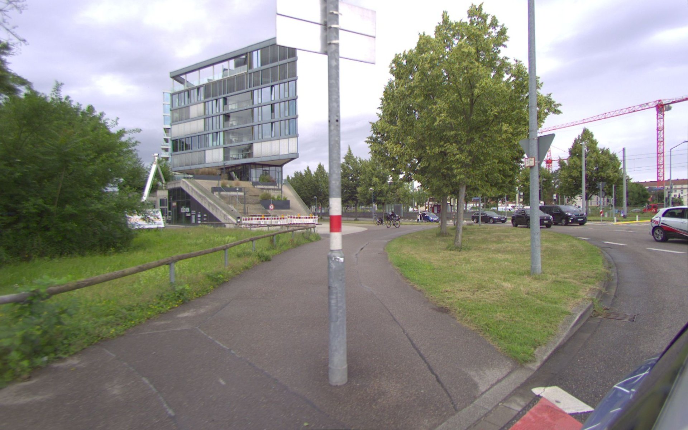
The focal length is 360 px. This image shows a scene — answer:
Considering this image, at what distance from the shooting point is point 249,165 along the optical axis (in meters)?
61.6

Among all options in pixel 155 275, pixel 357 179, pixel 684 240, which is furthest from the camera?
pixel 357 179

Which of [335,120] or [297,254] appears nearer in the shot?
[335,120]

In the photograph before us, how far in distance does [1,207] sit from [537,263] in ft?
58.1

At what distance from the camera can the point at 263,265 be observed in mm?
10039

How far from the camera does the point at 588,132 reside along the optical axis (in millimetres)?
61713

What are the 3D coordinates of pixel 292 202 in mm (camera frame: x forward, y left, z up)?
(51694, 6748, 1131)

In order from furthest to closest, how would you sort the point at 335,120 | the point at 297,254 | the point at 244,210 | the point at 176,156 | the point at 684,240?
the point at 176,156, the point at 244,210, the point at 684,240, the point at 297,254, the point at 335,120

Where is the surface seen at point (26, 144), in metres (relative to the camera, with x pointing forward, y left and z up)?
(14.55, 12.80, 2.60)

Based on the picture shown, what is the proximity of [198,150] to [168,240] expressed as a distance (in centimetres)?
5257

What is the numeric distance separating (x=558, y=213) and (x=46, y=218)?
3665cm

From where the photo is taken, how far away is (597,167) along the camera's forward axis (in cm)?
5954

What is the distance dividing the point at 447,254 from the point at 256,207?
35573mm

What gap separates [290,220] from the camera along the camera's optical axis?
4108cm

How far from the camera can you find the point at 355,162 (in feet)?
211

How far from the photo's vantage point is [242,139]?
66.1 meters

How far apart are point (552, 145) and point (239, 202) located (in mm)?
41789

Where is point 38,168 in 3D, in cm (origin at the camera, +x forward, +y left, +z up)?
(1591, 1344, 180)

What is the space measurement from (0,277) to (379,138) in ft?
60.9

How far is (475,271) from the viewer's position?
869 centimetres

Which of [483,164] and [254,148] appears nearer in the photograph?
[483,164]

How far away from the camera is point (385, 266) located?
9.92m

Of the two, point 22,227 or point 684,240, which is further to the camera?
point 684,240
